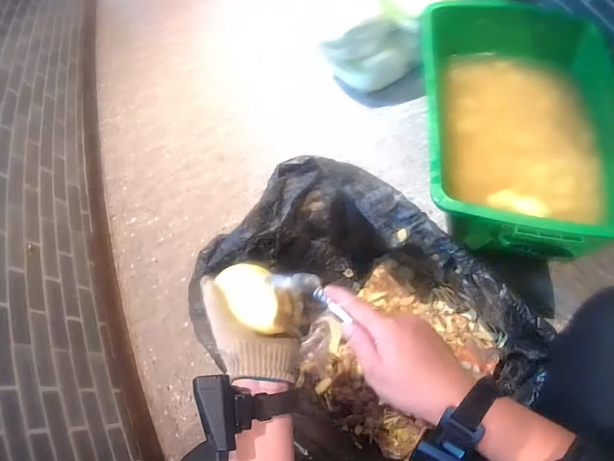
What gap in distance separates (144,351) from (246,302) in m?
0.729

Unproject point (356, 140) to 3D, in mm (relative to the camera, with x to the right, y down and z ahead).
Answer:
(130, -239, 1047)

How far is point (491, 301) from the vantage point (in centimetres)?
55.4

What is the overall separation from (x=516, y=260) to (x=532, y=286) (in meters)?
0.074

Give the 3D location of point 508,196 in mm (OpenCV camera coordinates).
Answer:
(387, -78, 718)

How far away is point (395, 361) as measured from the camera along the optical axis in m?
0.296

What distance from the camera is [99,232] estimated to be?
1139mm

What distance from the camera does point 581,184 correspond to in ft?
2.141

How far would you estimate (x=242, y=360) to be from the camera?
0.375 metres

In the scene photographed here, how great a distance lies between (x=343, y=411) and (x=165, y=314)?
558 mm

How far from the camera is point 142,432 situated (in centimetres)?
87.2

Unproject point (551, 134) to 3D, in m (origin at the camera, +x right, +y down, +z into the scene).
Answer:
(0.486, -0.214, 0.696)

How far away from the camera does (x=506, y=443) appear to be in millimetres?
240

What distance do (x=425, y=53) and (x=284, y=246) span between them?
0.453 meters

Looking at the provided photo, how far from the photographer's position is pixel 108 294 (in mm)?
1024

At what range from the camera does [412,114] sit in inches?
38.94
